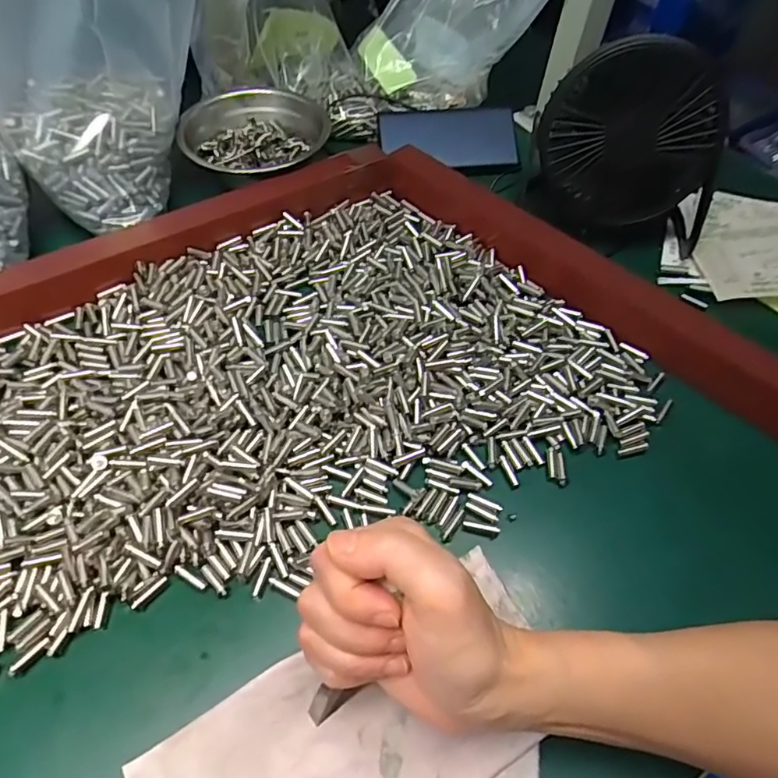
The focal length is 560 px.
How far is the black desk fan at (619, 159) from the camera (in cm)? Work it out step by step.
Endpoints: (679, 38), (681, 254)
Real span ≈ 16.6 cm
Apparent span = √((681 - 679)² + (254 - 38)²) = 216 px
Depth = focal length × real span / apparent span = 560 × 16.6 / 216 = 43.0 cm
